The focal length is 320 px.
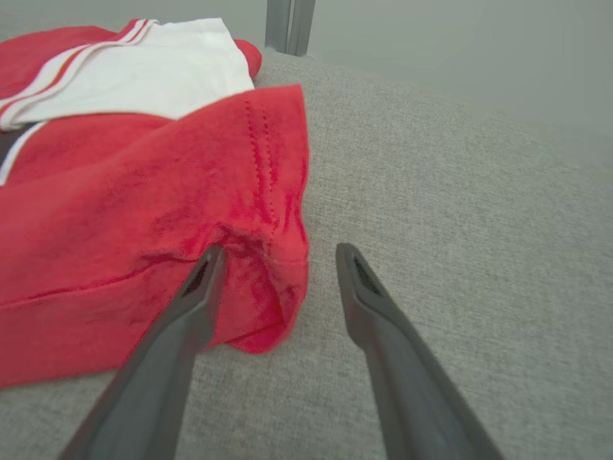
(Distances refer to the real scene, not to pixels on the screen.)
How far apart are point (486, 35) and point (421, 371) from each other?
0.568 m

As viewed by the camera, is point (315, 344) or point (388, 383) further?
point (315, 344)

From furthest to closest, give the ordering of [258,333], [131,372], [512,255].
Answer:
[512,255] → [258,333] → [131,372]

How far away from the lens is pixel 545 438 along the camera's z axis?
0.121 meters

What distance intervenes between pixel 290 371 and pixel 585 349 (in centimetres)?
13.0

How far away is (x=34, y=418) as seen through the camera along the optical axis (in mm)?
91

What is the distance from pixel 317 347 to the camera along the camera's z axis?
12.3cm

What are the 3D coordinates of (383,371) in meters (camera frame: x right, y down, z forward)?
(0.017, 0.032, 0.074)

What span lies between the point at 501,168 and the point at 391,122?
76mm

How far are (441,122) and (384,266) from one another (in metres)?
0.148

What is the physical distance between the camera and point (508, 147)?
23.8 cm

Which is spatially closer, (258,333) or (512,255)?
(258,333)

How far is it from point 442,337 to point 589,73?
0.579 meters

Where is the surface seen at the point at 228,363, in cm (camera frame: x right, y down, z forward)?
(-2.8, 4.9, 11.3)

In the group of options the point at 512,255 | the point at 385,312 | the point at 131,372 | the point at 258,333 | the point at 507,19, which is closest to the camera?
the point at 131,372

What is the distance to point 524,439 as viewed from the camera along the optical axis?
0.391 ft

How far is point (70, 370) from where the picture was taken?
0.097 meters

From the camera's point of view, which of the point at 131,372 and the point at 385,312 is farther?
the point at 385,312

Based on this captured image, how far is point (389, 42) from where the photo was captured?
0.507 m

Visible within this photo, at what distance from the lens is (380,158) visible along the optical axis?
200 millimetres

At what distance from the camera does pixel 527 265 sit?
0.554 feet

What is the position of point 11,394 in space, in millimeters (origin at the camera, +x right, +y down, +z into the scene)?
(-100, 56, 93)
